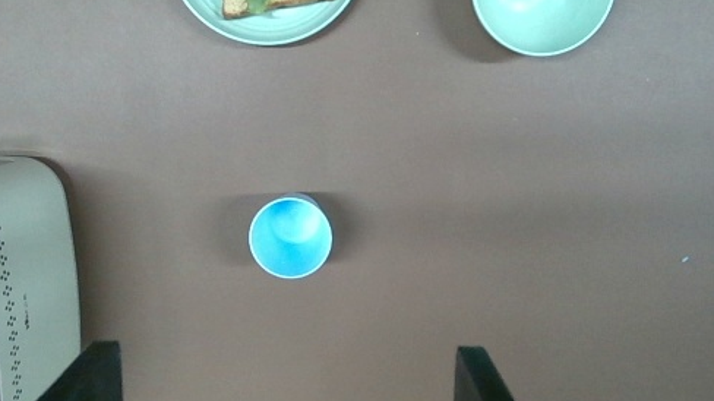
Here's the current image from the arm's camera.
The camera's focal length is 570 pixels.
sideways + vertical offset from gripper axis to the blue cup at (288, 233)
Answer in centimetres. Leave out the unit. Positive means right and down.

(-2.8, 5.0)

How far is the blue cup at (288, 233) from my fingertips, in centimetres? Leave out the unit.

43.4

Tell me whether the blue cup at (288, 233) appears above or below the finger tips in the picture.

above

